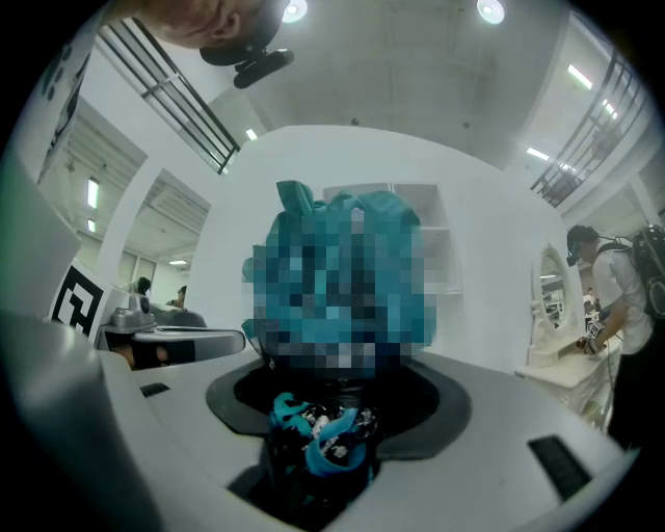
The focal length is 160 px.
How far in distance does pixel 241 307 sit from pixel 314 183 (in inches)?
45.49

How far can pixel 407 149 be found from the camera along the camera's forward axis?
1206 millimetres

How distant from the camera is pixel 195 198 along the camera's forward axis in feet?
5.339

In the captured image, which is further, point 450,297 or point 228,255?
point 228,255

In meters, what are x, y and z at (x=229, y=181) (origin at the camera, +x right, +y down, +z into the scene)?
(-1.469, -1.209, 1.781)

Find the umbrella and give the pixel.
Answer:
(387,207)

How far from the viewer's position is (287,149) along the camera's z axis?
160.7 cm

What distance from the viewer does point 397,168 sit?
1120 millimetres

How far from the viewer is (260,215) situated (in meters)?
1.301

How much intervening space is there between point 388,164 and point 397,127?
9.622 feet

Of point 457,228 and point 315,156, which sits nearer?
point 457,228

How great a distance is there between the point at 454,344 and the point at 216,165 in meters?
3.537

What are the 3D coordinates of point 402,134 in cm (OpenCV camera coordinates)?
(73.7, -145.4, 132.5)

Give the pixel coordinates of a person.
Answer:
(613, 302)

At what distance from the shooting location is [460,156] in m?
1.074

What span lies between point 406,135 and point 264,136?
2.216 metres

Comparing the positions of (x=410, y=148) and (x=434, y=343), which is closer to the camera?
(x=434, y=343)

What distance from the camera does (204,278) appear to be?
51.52 inches

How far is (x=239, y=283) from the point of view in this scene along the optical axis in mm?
1141
